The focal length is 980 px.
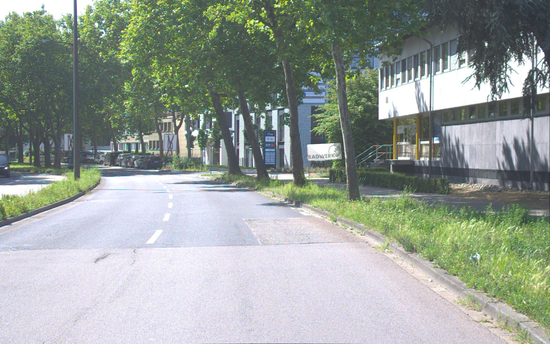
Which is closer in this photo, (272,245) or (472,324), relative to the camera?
(472,324)

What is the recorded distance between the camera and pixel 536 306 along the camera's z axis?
8311mm

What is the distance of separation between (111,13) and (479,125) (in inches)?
956

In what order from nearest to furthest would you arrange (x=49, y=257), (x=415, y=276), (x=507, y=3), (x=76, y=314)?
1. (x=76, y=314)
2. (x=415, y=276)
3. (x=49, y=257)
4. (x=507, y=3)

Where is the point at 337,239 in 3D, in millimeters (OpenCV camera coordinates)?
(1065, 1172, 16409)

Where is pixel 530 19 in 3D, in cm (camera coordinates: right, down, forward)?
(685, -392, 2606)

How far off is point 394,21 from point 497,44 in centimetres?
536

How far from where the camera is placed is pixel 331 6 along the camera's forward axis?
21.8 metres

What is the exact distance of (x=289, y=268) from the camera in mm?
12573

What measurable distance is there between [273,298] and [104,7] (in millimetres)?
53278

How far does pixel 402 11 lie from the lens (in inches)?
938

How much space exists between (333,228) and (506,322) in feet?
33.8

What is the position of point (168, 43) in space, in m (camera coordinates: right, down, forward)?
(-4.79, -5.68, 44.98)

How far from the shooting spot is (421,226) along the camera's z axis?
15187mm

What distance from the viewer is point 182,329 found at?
8389 mm

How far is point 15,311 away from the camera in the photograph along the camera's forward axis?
938cm

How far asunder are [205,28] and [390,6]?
2337cm

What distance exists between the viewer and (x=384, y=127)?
73.2 m

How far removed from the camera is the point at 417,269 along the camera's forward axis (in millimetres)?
12237

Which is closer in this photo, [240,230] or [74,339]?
[74,339]

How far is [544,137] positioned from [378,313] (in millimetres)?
32390

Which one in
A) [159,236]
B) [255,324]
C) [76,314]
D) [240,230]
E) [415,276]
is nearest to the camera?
[255,324]
